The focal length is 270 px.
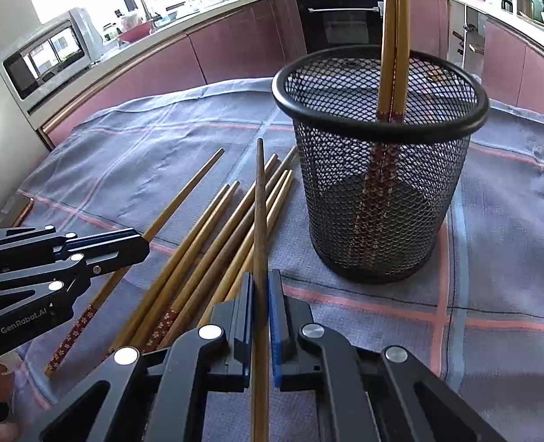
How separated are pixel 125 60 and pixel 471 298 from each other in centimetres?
97.5

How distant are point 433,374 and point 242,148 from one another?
225 mm

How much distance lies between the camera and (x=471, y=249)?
129 millimetres

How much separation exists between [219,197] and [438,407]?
0.614ft

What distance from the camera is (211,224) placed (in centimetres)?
18.4

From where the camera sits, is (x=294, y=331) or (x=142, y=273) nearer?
(x=294, y=331)

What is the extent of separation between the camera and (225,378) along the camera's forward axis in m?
0.07

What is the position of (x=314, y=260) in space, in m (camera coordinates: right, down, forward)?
(0.025, 0.023, 0.154)

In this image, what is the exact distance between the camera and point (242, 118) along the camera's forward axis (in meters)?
0.27

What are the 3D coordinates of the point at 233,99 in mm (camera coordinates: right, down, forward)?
(-45, -145, 299)

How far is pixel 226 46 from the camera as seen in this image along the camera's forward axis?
1.15 metres

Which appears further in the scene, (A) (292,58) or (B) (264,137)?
(A) (292,58)

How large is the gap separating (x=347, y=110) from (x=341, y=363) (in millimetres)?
115

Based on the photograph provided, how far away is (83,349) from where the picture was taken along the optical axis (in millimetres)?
138

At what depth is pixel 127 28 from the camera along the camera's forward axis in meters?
1.03

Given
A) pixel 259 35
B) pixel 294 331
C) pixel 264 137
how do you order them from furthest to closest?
pixel 259 35, pixel 264 137, pixel 294 331

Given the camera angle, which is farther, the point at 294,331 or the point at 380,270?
the point at 380,270

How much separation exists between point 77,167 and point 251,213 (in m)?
0.30

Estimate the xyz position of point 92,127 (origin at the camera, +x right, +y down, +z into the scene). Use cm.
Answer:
(-32.3, -16.9, 38.7)

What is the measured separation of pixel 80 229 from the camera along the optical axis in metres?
0.22

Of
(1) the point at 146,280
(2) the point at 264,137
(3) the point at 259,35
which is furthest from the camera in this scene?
(3) the point at 259,35

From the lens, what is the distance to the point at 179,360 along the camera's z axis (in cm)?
6.5

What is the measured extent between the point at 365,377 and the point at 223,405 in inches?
3.12
